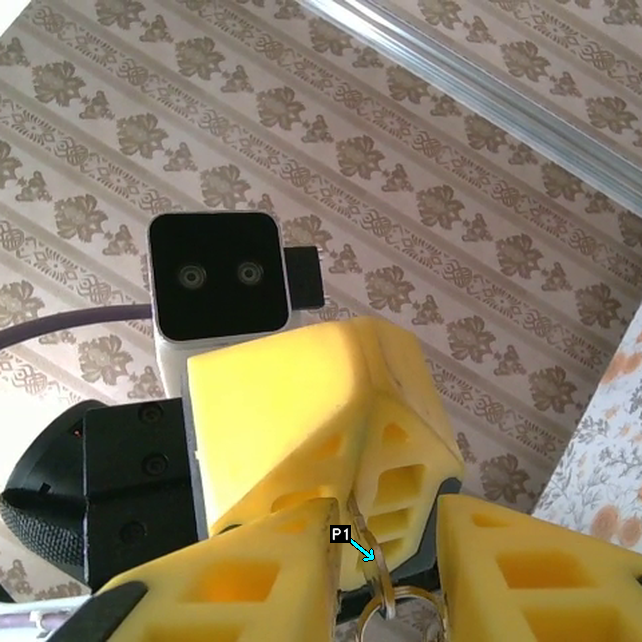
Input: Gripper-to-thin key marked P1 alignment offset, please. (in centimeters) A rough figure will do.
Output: left by 0 centimetres, down by 1 centimetre
